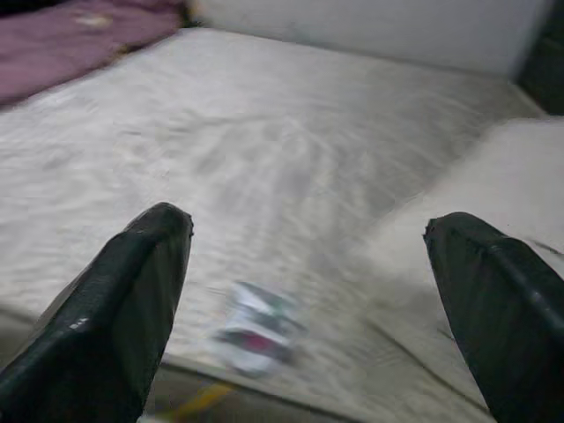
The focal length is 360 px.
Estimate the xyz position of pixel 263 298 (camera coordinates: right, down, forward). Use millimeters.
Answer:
(-19, 101, 405)

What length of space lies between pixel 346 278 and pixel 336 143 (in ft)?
1.220

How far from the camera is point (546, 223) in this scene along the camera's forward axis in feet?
1.095

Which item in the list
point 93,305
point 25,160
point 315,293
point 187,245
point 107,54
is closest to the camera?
point 93,305

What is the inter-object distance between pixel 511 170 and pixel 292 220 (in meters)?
0.284

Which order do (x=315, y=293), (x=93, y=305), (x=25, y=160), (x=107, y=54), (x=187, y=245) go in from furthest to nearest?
(x=107, y=54) > (x=25, y=160) > (x=315, y=293) > (x=187, y=245) > (x=93, y=305)

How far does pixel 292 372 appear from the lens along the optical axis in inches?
13.45

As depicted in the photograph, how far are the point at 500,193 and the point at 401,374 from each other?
0.218 m

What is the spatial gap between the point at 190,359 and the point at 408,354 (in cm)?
21.8

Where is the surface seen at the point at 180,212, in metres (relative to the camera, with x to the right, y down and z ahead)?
(-0.026, 0.001, 0.093)

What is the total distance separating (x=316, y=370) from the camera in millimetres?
345

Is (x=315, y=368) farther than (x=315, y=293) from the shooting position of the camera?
No

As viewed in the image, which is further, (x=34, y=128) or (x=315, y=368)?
(x=34, y=128)

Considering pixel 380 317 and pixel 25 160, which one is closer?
pixel 380 317

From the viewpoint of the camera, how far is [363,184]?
618 millimetres

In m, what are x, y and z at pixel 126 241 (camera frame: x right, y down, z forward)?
(-0.031, 0.007, 0.071)

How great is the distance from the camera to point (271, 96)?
90.3cm

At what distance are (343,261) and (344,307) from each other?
7.4cm

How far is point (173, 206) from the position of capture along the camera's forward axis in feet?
0.308

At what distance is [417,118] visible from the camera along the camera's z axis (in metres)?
0.889

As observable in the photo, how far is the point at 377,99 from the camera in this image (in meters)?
0.967

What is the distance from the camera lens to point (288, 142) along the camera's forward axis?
0.719 meters

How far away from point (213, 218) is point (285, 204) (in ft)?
0.368
